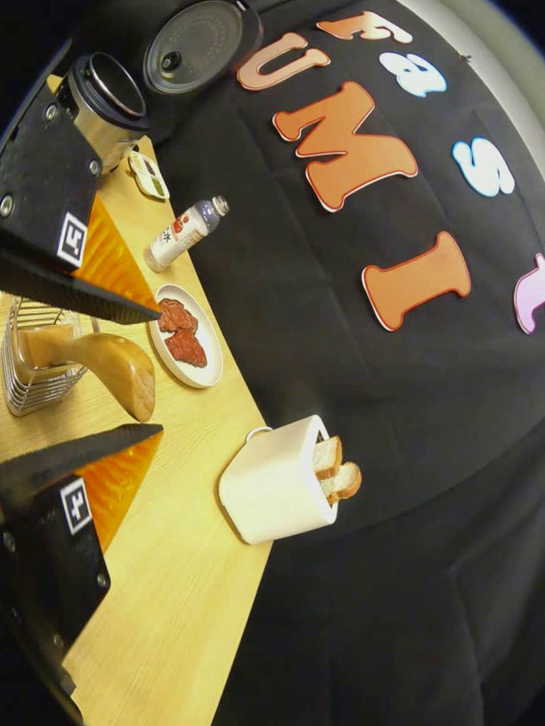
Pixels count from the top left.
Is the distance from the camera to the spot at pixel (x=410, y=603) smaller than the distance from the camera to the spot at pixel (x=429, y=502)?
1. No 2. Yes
2.
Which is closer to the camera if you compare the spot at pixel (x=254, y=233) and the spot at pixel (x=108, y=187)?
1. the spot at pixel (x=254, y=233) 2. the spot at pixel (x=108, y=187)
2.
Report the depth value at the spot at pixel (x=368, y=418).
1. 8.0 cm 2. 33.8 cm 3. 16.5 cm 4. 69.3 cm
4.
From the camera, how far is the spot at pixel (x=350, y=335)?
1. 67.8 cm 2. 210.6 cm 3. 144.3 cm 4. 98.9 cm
1.
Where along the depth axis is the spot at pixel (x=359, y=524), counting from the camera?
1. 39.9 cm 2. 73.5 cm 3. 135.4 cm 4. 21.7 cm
2.
